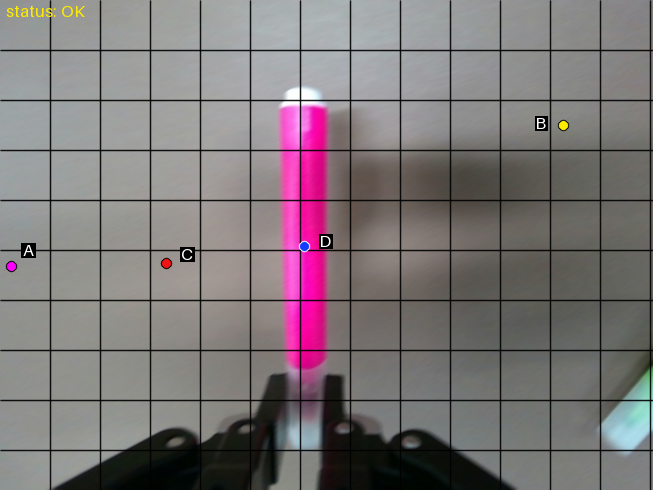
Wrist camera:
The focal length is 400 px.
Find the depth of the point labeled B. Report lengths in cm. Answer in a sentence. The camera is 14.9 cm from the point labeled B.
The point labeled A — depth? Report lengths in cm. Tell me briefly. 21.5 cm, roughly.
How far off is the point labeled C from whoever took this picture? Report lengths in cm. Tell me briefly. Roughly 20.0 cm from the viewpoint.
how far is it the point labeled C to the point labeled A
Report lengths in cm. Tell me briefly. About 9.3 cm apart.
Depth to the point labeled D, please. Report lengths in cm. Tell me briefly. About 12.9 cm from the camera.
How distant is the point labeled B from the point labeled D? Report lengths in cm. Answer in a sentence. They're about 11.0 cm apart.
